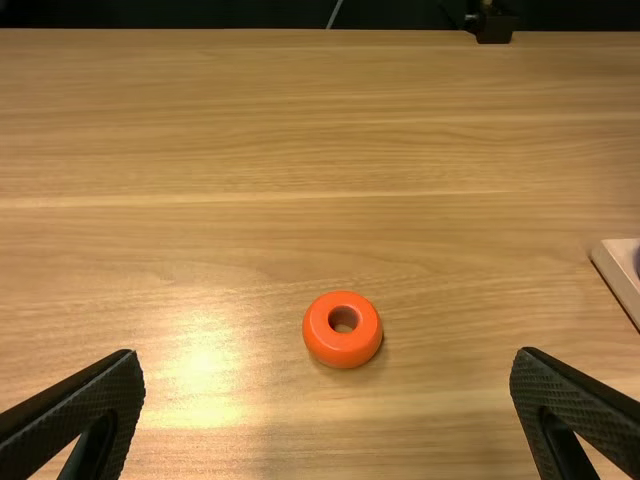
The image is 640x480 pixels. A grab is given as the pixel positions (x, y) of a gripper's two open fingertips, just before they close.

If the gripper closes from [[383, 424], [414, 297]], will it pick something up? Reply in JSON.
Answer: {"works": false, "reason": "misses"}

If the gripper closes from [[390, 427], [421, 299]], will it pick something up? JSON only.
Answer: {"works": false, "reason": "misses"}

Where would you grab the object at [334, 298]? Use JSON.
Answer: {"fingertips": [[284, 328], [397, 344]]}

